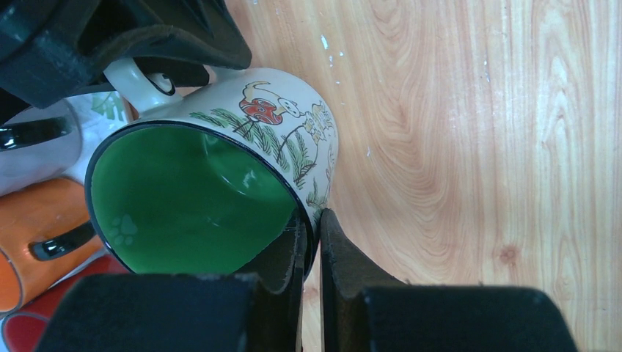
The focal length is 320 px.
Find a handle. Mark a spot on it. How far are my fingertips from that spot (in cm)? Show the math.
Where the fingertips would meet: at (313, 216), depth ≈ 14.9 cm
Handle: at (149, 93), depth ≈ 12.6 cm
Forward = object depth - fingertip depth = 12.6 - 14.9 = -2.3 cm
Right of the fingertips ≈ -6.5 cm
Down from the fingertips ≈ -5.2 cm
Distance = √(forward² + right² + down²) = √((-2.3)² + (-6.5)² + (-5.2)²) = 8.6 cm
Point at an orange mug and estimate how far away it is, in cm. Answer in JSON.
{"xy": [48, 238], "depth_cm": 24.2}
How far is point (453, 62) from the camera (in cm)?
19.4
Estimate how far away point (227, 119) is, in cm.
12.0
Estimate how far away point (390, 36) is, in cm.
19.7
